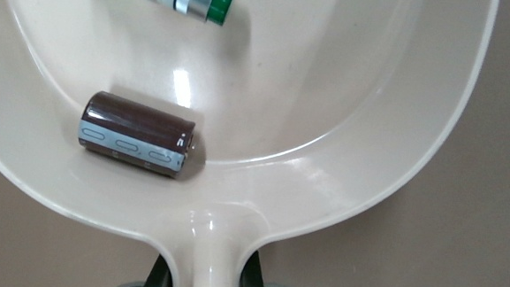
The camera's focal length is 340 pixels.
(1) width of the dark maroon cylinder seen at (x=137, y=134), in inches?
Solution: About 1.7 in across.
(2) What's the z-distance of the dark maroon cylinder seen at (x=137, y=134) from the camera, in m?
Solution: Roughly 0.241 m.
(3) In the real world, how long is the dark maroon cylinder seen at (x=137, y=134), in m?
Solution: It comes to about 0.076 m.
